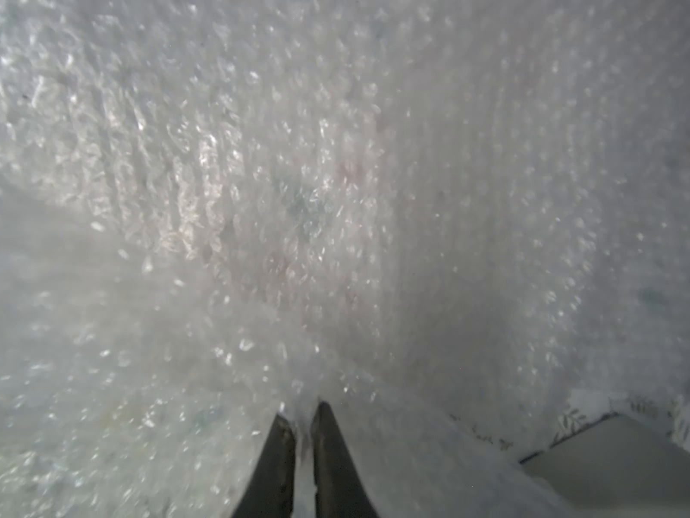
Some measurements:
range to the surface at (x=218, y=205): 10.5 cm
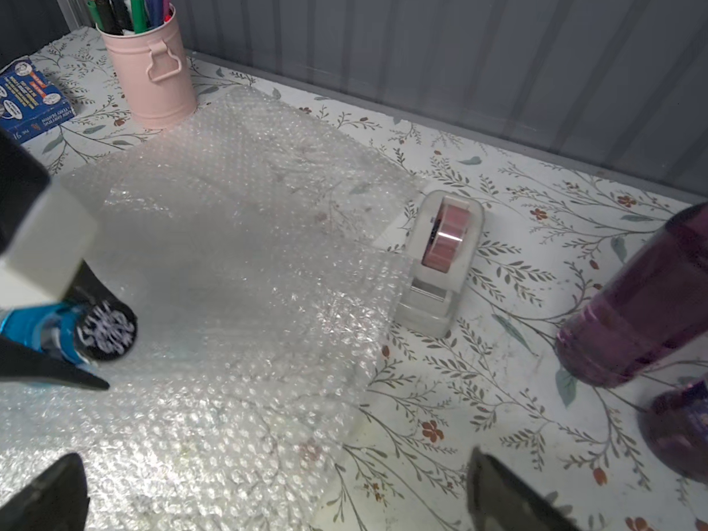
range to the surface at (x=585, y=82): 45.1 cm
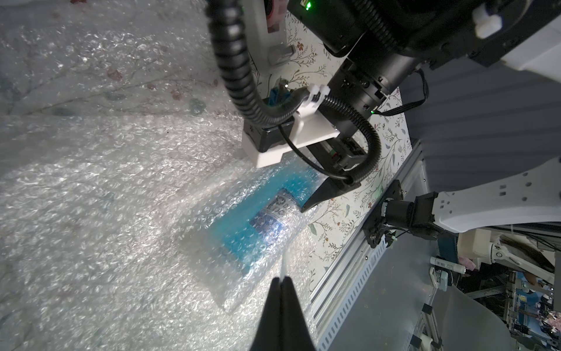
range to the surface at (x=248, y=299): 28.7 cm
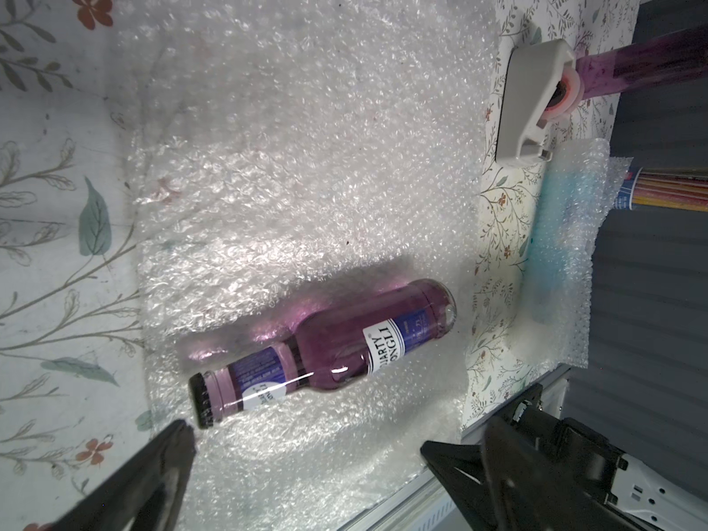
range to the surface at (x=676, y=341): 63.2 cm
